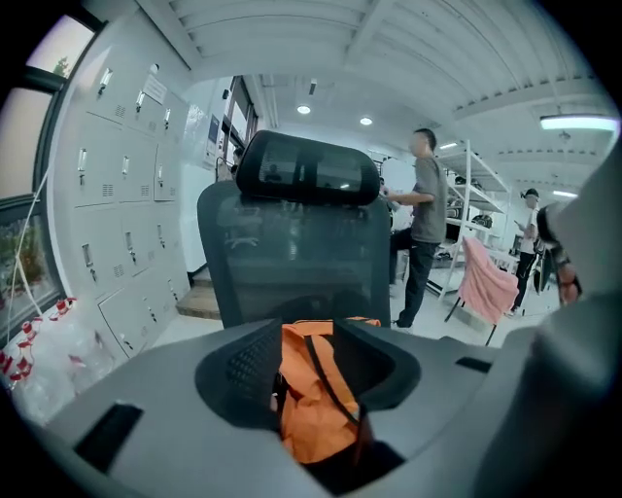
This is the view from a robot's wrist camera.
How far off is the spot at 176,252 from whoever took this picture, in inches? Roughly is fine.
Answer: 41
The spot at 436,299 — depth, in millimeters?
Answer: 1525
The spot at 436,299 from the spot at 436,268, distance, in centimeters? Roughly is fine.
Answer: 75
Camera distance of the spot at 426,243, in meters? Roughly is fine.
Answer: 0.84
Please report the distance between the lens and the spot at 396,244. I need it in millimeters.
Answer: 1156
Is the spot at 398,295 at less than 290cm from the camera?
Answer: yes
